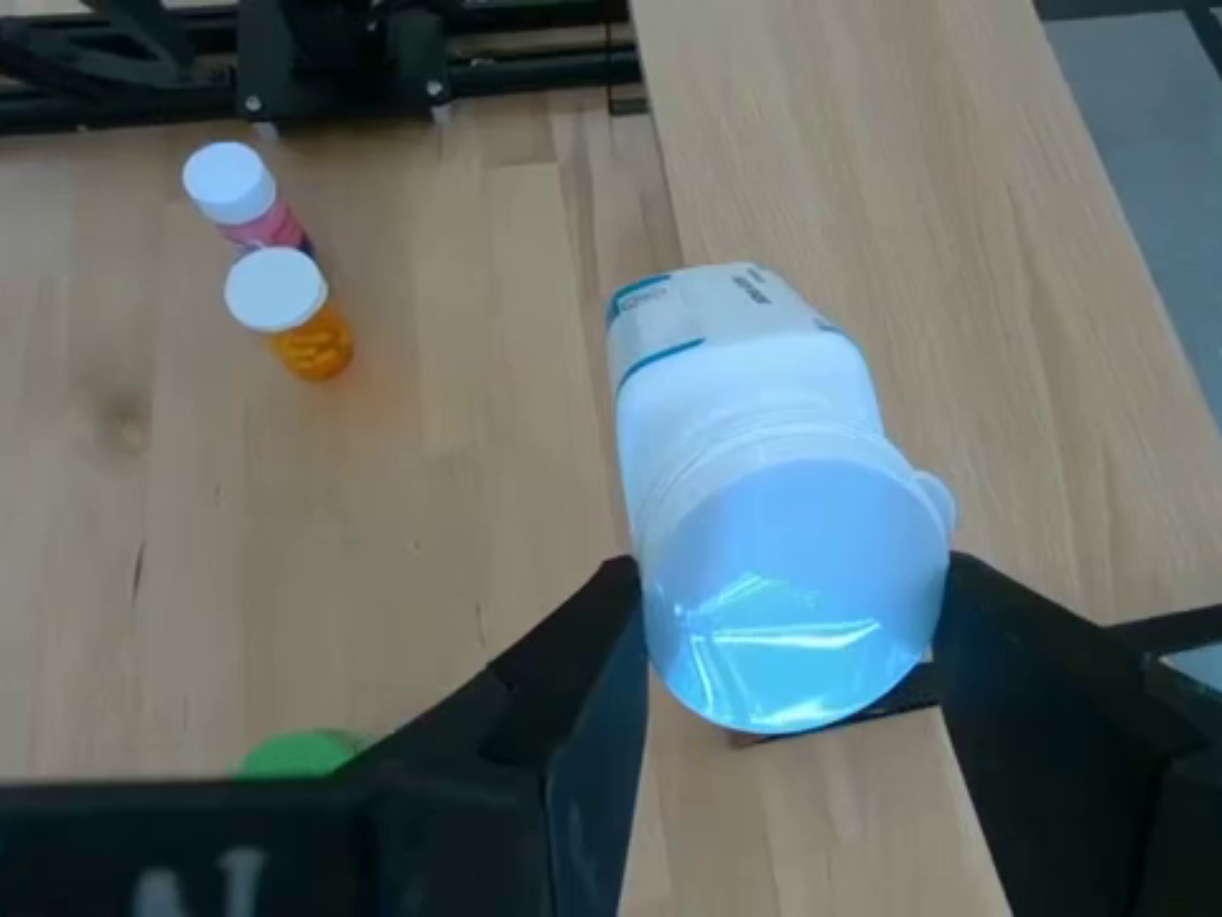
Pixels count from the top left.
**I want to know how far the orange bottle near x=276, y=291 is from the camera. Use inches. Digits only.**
15.7

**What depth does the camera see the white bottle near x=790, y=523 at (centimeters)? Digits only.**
8.5

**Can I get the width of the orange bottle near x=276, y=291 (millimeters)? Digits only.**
37

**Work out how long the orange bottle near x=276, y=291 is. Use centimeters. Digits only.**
7.3

